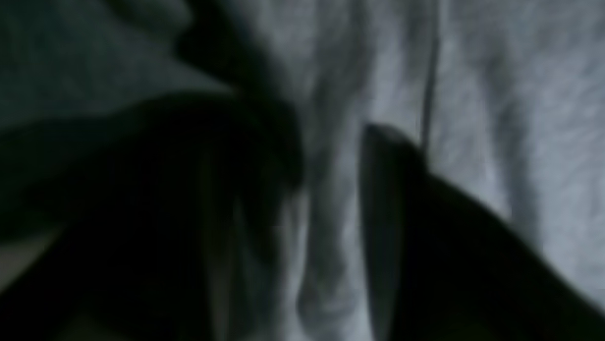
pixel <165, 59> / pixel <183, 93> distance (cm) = 0.7
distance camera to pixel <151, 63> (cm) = 9.1
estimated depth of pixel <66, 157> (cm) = 8.9
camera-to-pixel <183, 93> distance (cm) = 9.5
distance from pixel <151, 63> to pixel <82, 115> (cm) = 1.4
